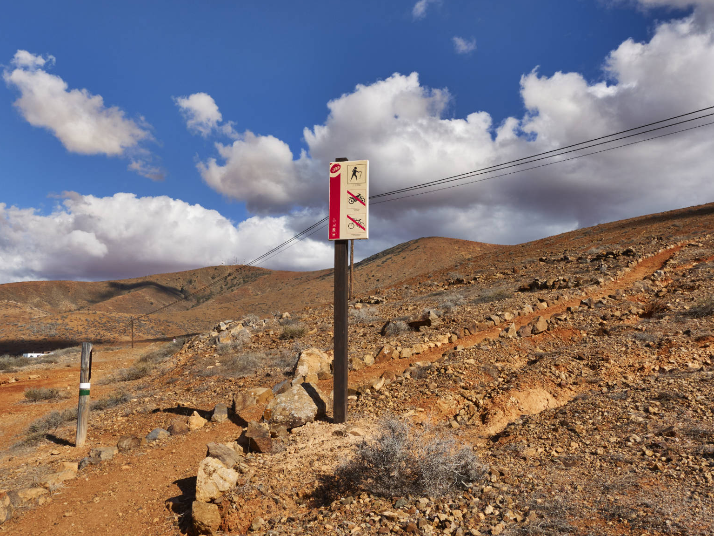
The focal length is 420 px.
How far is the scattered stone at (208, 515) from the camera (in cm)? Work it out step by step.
Endpoints: (206, 502), (206, 534)
Real size ≈ 33.4 cm
Size in pixels = 534 - 502 = 32 px
Distance from the camera = focal length · real size / size in pixels = 420 · 33.4 / 32 = 438.4 cm
